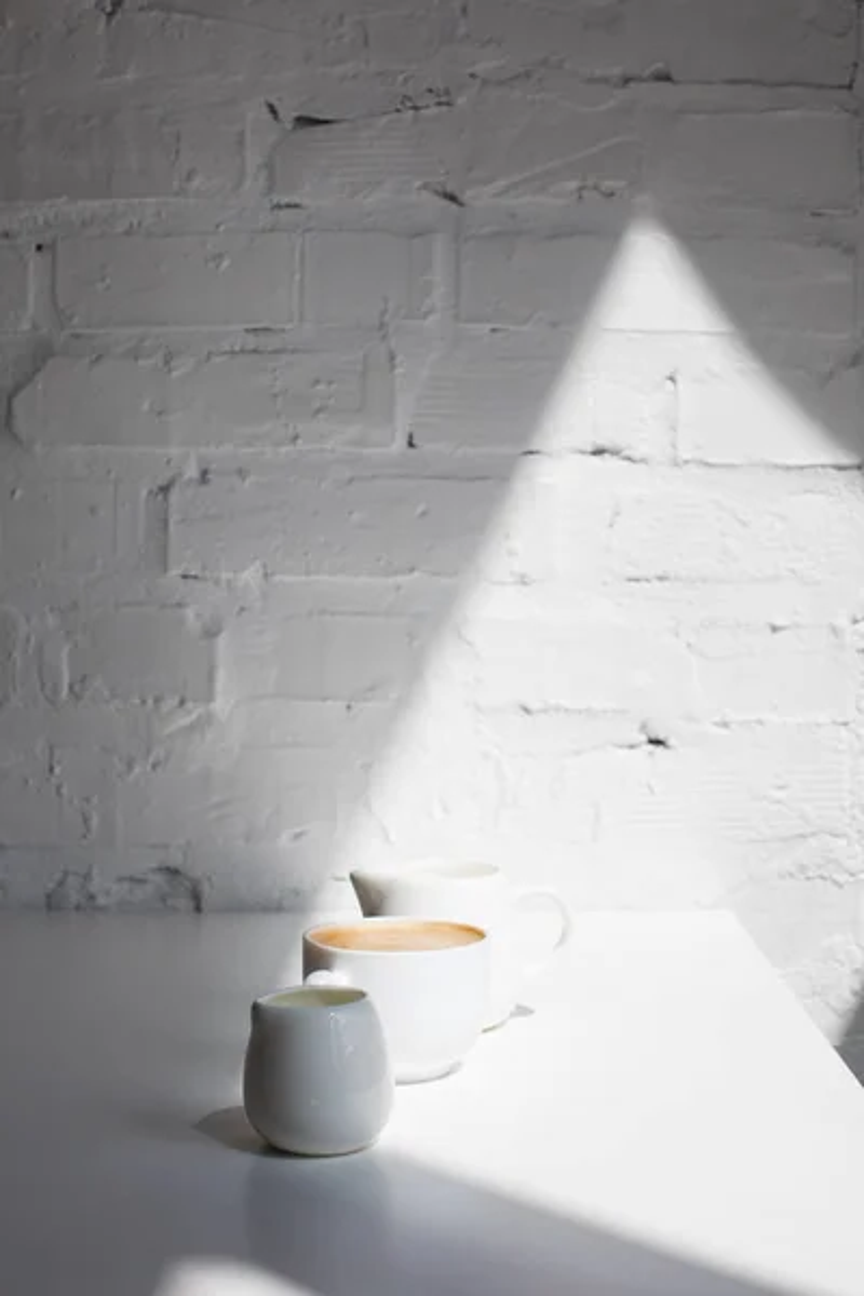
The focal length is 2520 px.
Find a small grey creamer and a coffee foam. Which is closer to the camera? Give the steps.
Small grey creamer: at (316, 1070), depth ≈ 109.4 cm
Coffee foam: at (396, 936), depth ≈ 127.8 cm
Compare the depths: 109.4 < 127.8
Closer to the camera: small grey creamer
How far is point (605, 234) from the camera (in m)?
1.629
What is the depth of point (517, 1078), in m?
1.212
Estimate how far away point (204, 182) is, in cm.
162.5
